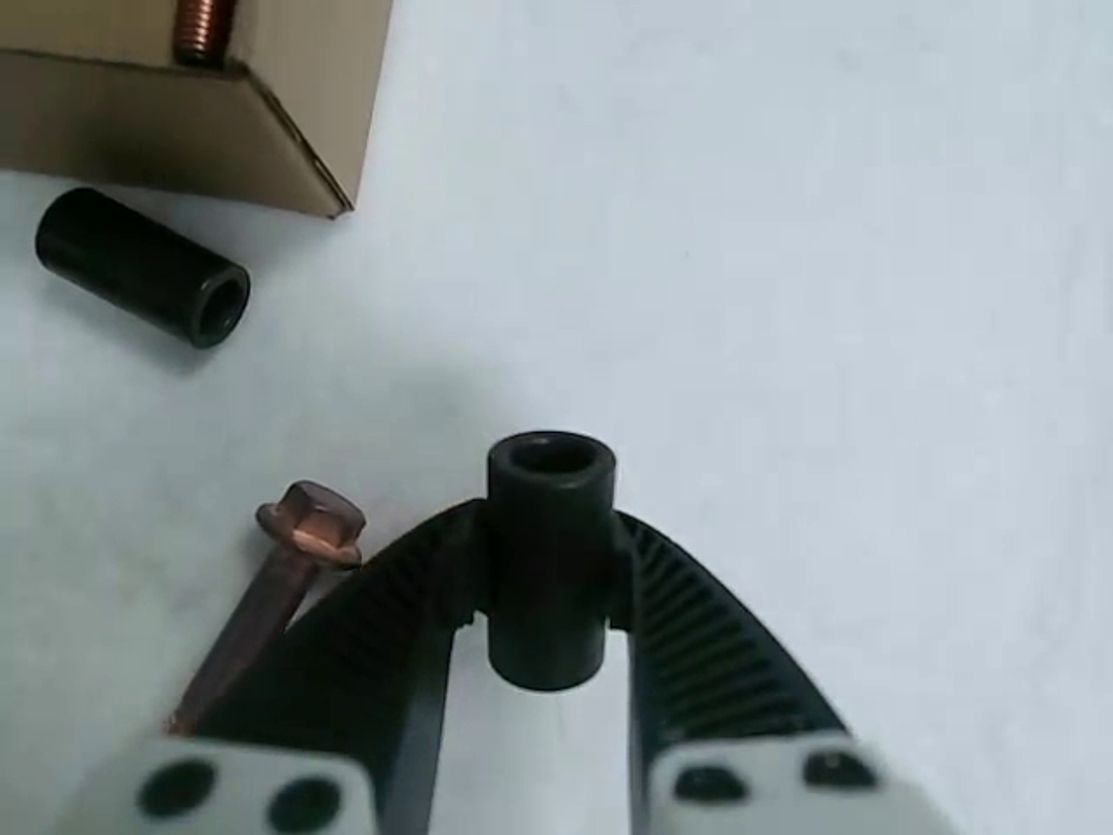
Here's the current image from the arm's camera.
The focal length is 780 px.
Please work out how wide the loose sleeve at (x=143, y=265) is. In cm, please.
Maybe 1.8 cm.
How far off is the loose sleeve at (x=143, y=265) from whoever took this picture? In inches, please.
About 5.9 in.
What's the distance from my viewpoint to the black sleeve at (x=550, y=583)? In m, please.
Somewhere near 0.125 m.
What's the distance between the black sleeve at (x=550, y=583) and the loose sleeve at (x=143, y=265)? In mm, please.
Estimated: 98 mm.
